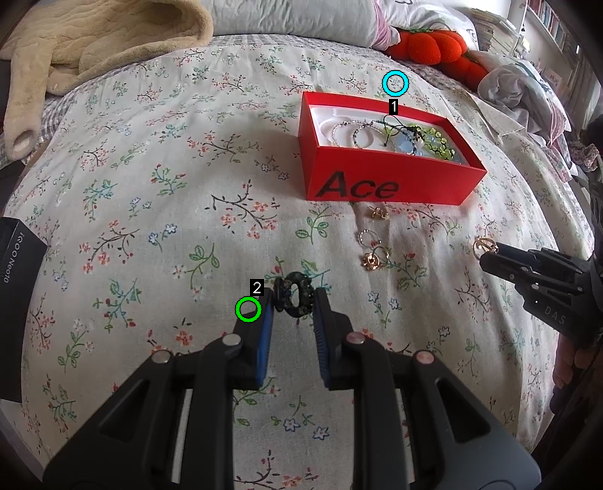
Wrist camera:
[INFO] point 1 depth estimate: 35.9cm.
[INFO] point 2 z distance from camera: 14.0cm.
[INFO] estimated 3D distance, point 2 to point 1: 48.0cm.
